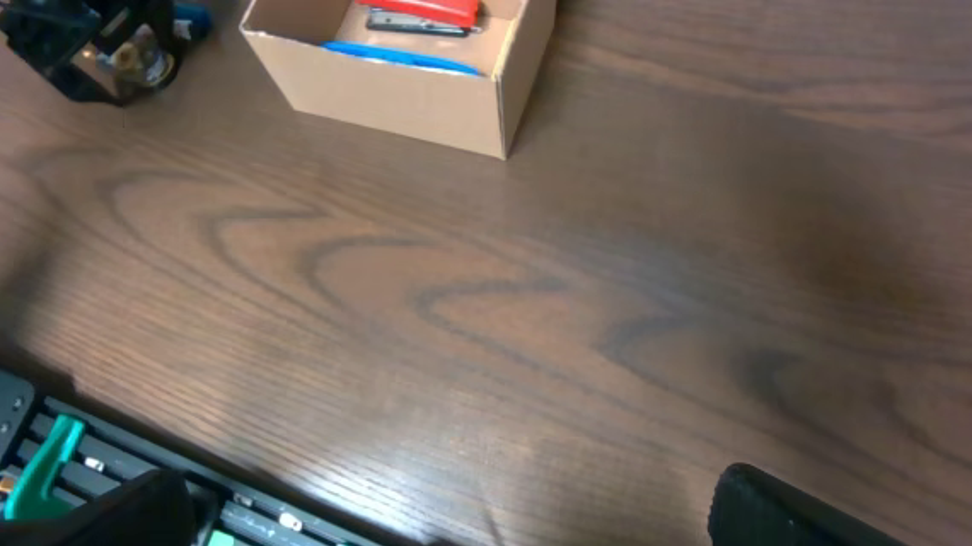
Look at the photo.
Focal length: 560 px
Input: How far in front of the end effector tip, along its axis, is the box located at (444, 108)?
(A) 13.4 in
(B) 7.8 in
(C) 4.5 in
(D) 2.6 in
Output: (A)
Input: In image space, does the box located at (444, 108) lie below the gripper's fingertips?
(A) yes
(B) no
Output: (B)
